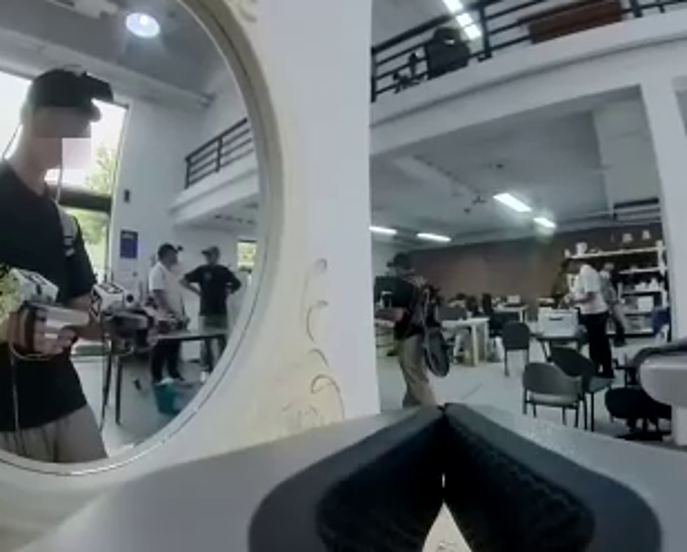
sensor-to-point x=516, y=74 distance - 1.90 m.
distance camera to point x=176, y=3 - 0.36 m.
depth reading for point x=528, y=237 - 4.60 m.
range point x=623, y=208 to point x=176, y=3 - 5.44 m.
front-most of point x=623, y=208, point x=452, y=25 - Point x=452, y=25.
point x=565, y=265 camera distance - 4.24 m.
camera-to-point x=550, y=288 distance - 4.40 m.
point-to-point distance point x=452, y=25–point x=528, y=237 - 3.33 m.
